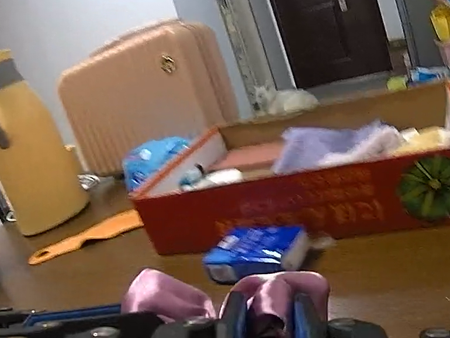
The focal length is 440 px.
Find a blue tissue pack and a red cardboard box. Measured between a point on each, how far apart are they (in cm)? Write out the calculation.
Blue tissue pack: at (259, 248), depth ≈ 34.3 cm
Red cardboard box: at (435, 188), depth ≈ 32.0 cm
Gap in the image plane ≈ 14.4 cm
Depth gap = 34.3 − 32.0 = 2.3 cm
Straight-line distance = √(gap in the image plane² + depth gap²) = √(14.4² + 2.3²) = 14.6 cm
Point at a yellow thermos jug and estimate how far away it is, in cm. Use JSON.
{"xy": [22, 143], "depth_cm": 59.8}
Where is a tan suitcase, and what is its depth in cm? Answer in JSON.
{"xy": [155, 82], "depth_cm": 68.5}
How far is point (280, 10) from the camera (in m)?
4.604
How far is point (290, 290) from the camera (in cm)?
13.7
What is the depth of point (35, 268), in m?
0.518
